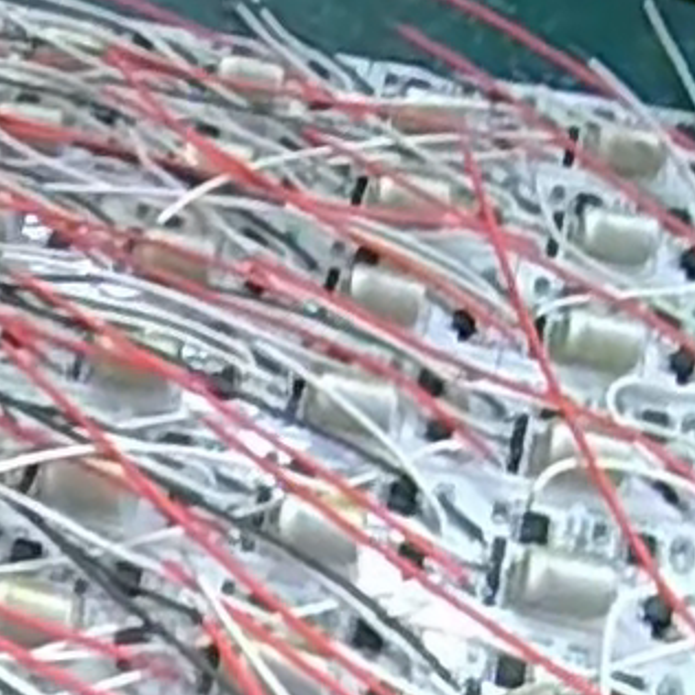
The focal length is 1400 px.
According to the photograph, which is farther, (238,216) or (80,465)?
(238,216)

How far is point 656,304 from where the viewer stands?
0.23m

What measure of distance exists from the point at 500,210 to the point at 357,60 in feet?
0.16

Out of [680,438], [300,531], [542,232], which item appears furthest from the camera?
[542,232]

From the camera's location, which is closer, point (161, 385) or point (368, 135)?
point (161, 385)

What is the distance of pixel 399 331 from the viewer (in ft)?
0.73

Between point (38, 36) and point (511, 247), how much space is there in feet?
0.32

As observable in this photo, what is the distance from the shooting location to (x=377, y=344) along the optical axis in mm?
222

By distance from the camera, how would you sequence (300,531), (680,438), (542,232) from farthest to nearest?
(542,232) > (680,438) > (300,531)

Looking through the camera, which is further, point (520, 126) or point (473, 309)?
point (520, 126)

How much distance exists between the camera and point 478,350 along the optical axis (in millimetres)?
226

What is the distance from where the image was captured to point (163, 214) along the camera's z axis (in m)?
0.23

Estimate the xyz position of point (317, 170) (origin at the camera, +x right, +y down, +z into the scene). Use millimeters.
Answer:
(-5, -31, 243)

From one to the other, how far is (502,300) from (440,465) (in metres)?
0.04

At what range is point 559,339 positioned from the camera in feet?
0.73

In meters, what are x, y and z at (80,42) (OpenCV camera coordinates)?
(-0.050, -0.057, 0.257)

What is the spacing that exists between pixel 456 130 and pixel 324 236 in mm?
34

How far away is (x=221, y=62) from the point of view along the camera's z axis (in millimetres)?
258

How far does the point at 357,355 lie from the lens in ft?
0.72

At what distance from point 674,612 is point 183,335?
3.32 inches

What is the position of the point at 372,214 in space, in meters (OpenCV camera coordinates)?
(0.004, -0.022, 0.236)

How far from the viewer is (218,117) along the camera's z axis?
0.25 metres
